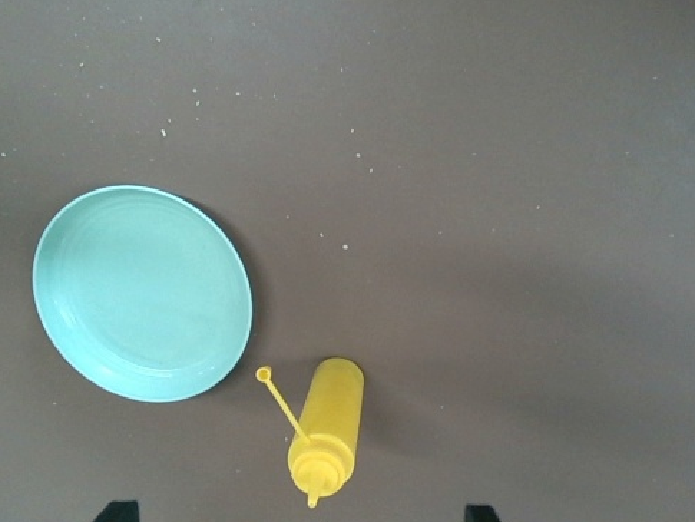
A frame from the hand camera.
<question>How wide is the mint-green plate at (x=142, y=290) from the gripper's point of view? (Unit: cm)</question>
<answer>About 19.7 cm across.</answer>
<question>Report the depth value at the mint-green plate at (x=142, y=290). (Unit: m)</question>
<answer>The mint-green plate at (x=142, y=290) sits about 0.507 m away.</answer>
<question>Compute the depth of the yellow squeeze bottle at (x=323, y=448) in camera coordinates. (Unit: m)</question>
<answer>About 0.379 m from the camera.</answer>
